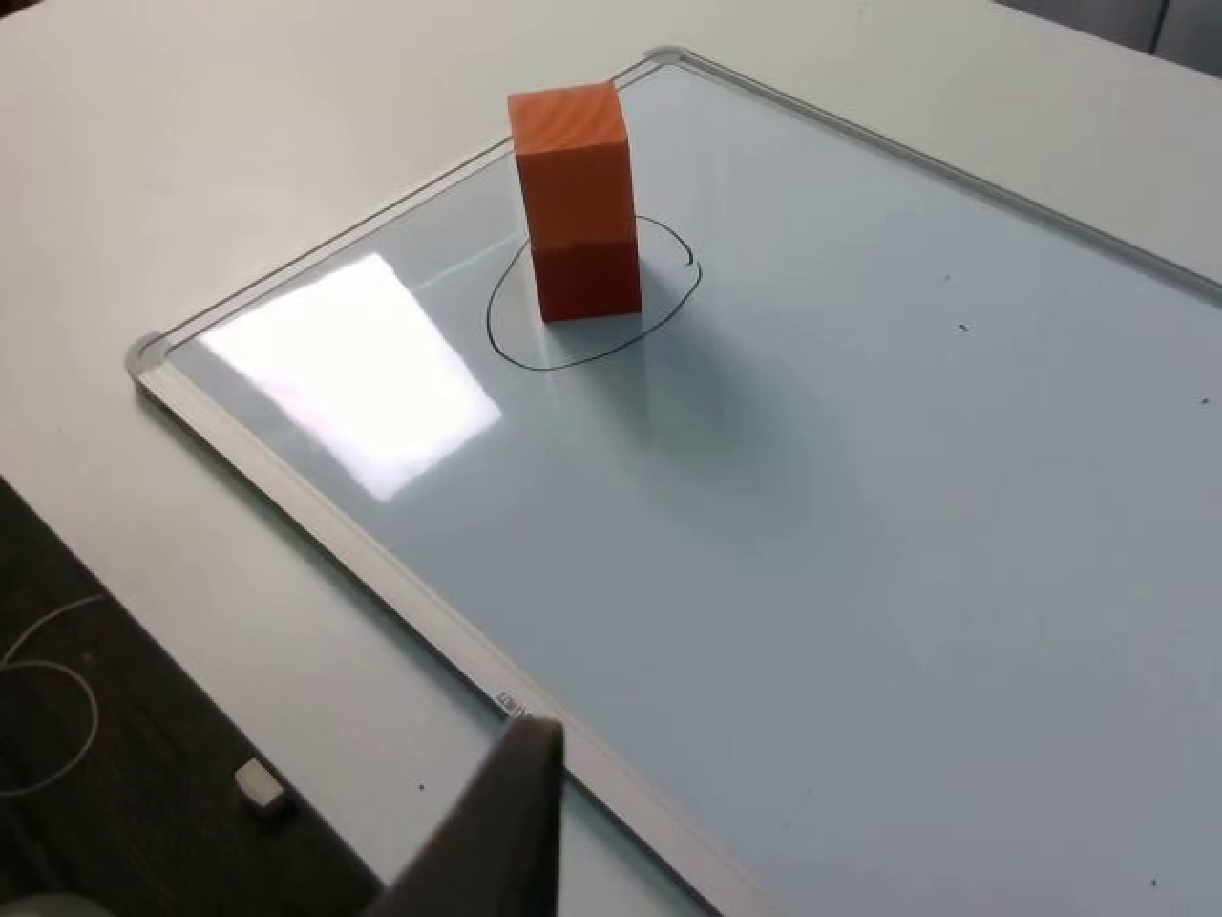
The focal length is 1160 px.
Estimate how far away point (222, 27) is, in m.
0.810
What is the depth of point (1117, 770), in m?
0.400
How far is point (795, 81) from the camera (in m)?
0.730
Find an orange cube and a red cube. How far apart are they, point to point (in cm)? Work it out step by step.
Orange cube: pixel (568, 153), depth ≈ 49.6 cm
Red cube: pixel (587, 270), depth ≈ 54.7 cm
Offset across the image ≈ 4.0 cm
Depth offset = 54.7 - 49.6 = 5.1 cm
Straight-line distance = √(offset across the image² + depth offset²) = √(4.0² + 5.1²) = 6.5 cm
